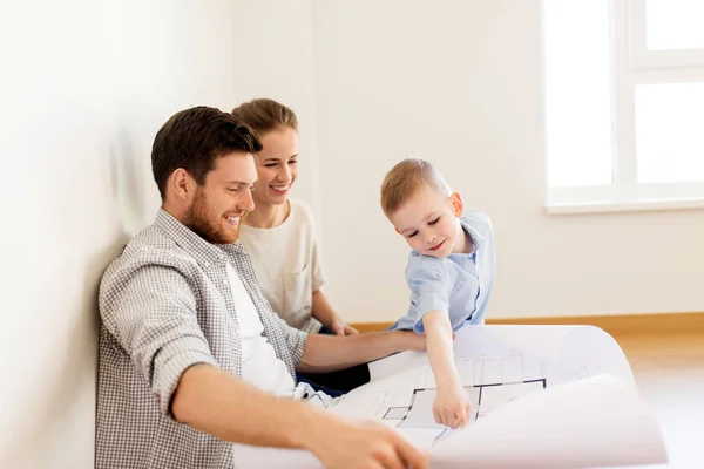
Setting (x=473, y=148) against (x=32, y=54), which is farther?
(x=473, y=148)

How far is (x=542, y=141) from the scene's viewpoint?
369 centimetres

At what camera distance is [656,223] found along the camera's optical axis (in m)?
3.71

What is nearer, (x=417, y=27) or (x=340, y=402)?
(x=340, y=402)

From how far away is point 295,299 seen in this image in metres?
2.27

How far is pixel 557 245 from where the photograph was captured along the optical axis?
12.3ft

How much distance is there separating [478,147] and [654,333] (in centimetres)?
115

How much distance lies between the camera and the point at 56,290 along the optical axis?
3.97ft

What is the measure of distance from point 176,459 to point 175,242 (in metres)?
0.38

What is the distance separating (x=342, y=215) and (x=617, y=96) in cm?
136

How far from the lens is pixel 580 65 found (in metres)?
3.83

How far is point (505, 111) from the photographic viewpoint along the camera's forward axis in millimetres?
3688

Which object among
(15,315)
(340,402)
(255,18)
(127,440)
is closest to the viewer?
(15,315)

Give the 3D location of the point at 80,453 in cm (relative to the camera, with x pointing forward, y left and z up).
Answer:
(130, 43, -34)

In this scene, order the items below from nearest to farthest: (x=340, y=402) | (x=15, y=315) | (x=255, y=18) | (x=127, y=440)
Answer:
(x=15, y=315), (x=127, y=440), (x=340, y=402), (x=255, y=18)

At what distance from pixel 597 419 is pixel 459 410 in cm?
45

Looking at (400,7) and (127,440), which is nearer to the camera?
(127,440)

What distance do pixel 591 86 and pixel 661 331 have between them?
1164mm

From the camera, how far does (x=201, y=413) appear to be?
40.2 inches

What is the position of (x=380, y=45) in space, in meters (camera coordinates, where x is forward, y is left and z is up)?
(3.68, -0.13, 0.85)

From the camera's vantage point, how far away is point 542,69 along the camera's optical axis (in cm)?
367

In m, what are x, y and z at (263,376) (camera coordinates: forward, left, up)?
(1.63, 0.18, -0.28)

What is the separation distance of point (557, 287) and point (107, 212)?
268 centimetres
